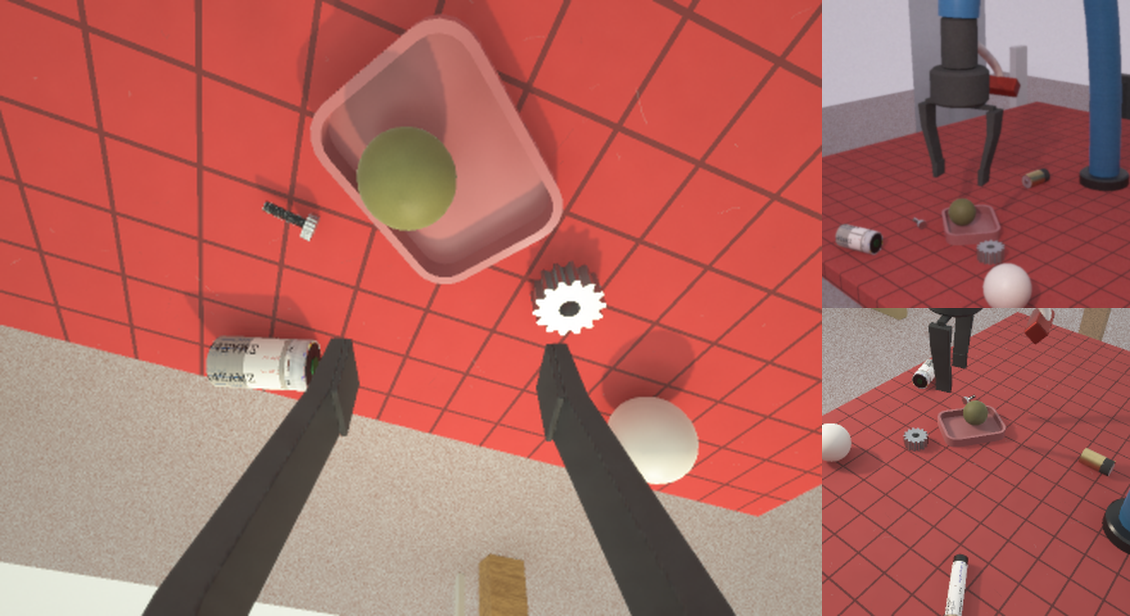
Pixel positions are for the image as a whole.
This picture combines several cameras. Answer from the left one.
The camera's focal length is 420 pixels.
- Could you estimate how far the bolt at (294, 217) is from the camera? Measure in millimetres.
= 220
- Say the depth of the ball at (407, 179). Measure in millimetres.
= 161
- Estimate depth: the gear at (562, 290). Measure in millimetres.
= 216
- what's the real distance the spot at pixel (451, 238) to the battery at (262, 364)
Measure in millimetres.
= 139
